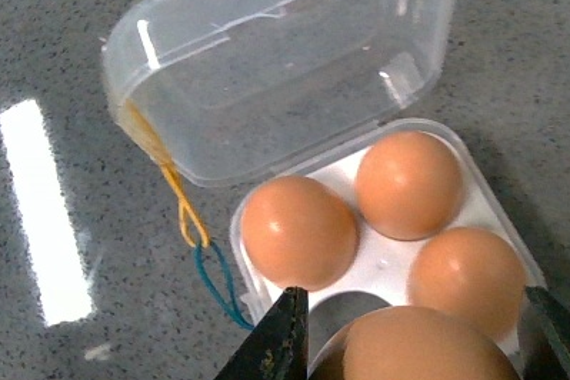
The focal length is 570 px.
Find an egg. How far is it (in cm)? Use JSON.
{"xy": [299, 229], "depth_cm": 20.1}
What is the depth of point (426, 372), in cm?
8.4
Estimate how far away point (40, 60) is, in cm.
31.8
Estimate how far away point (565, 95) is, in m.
0.269
